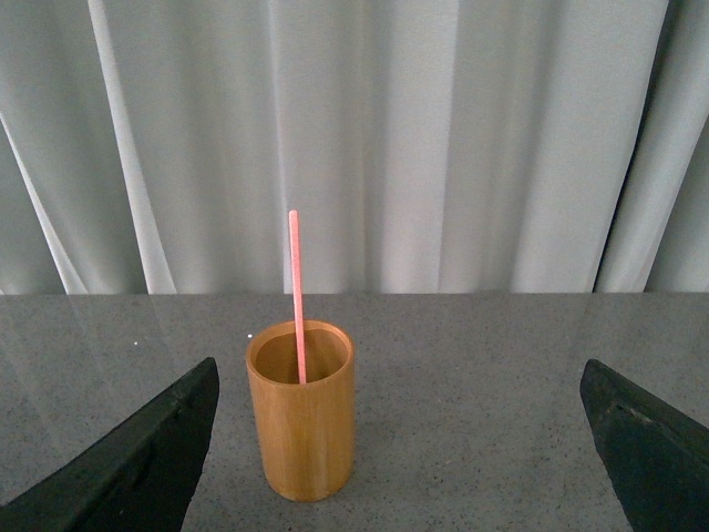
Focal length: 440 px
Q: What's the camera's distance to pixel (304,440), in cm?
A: 33.2
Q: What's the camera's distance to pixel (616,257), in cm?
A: 63.2
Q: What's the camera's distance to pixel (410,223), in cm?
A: 59.6
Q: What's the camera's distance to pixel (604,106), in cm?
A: 52.3
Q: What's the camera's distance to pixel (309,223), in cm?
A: 59.3
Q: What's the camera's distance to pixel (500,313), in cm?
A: 60.6
